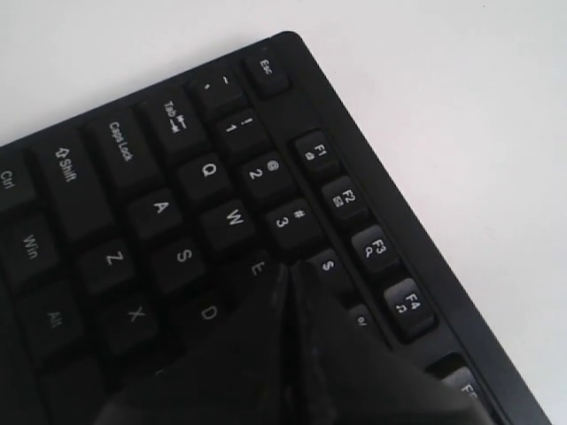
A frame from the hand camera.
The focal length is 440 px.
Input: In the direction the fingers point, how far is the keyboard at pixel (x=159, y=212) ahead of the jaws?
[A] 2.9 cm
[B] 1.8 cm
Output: A
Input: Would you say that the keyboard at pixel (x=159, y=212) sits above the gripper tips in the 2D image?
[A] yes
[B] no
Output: A
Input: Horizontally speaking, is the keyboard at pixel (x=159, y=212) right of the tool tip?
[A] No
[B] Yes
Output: A
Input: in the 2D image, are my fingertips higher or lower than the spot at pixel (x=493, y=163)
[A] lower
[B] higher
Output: A
